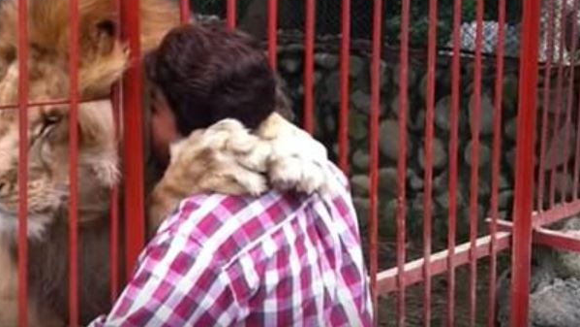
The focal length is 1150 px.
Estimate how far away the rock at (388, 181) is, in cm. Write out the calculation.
Endpoints: (390, 166), (390, 196)
Real size ≈ 19.6 cm
Size in the image = 196 − 166 = 30 px
Distance = focal length × real size ÷ size in the image = 1150 × 19.6 ÷ 30 = 751.3 cm
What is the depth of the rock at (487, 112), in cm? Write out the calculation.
Endpoints: (486, 95), (486, 135)
Real size ≈ 24.7 cm
Size in the image = 135 − 95 = 40 px
Distance = focal length × real size ÷ size in the image = 1150 × 24.7 ÷ 40 = 710.1 cm
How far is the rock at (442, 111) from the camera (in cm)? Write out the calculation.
Endpoints: (445, 96), (444, 130)
Real size ≈ 21.8 cm
Size in the image = √((445 − 444)² + (130 − 96)²) = 34 px
Distance = focal length × real size ÷ size in the image = 1150 × 21.8 ÷ 34 = 737.4 cm
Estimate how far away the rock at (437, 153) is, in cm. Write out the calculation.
Endpoints: (435, 137), (435, 169)
Real size ≈ 20.6 cm
Size in the image = 169 − 137 = 32 px
Distance = focal length × real size ÷ size in the image = 1150 × 20.6 ÷ 32 = 740.3 cm
